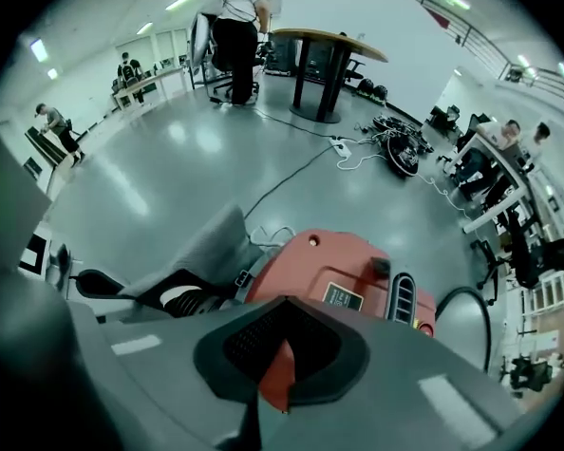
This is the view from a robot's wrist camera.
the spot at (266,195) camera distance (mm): 690
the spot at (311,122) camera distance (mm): 1129
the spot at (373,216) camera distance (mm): 686
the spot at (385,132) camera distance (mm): 1028
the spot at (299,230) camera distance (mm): 614
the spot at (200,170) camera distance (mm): 749
